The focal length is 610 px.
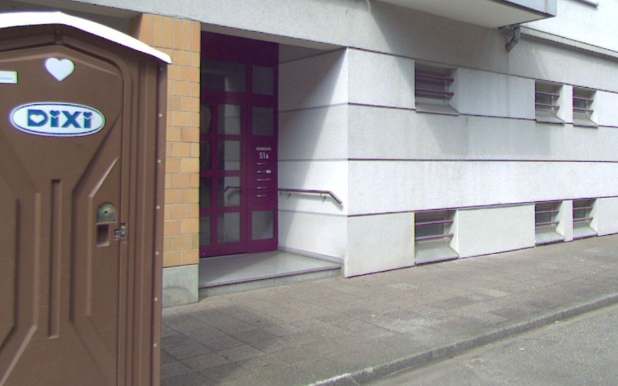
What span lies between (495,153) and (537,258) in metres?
1.67

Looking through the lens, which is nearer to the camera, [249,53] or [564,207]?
[249,53]

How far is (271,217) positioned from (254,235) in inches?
21.7

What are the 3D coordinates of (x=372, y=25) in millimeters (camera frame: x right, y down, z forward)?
(831, -2090, 7716)

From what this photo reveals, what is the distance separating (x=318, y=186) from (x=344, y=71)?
4.96 feet

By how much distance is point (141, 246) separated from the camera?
6.15m

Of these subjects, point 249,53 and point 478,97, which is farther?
point 478,97

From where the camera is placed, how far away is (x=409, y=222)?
8.24 m

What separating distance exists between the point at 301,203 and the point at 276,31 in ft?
8.22

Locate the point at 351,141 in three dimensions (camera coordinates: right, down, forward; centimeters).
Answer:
(55, -63, 760)

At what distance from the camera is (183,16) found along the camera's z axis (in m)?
6.19

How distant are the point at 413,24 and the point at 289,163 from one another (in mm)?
2571

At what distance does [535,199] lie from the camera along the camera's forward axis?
10.0 meters

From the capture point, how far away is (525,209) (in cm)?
987

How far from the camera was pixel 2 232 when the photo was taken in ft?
10.2

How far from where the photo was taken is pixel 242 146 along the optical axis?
8.37 m

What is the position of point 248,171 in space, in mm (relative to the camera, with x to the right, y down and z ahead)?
(-822, -304, 8567)

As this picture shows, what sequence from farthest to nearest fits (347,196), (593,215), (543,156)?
1. (593,215)
2. (543,156)
3. (347,196)

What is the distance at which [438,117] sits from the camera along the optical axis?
8.56 m

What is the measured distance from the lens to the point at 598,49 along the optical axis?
11.1 metres

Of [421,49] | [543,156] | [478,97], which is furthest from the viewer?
[543,156]

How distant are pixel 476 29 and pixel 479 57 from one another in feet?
1.34

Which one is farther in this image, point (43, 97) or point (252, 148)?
point (252, 148)
